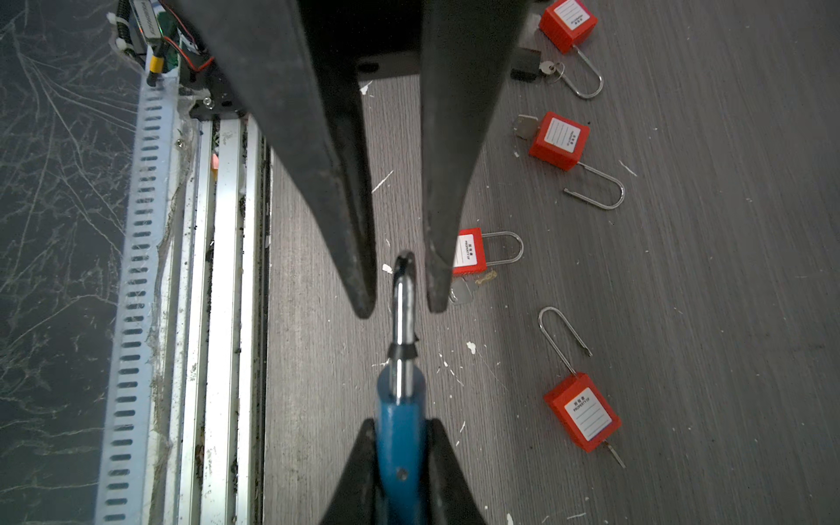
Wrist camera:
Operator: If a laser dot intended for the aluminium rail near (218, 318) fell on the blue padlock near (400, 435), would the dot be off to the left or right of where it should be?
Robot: right
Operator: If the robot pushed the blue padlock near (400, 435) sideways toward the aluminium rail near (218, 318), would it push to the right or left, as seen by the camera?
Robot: left
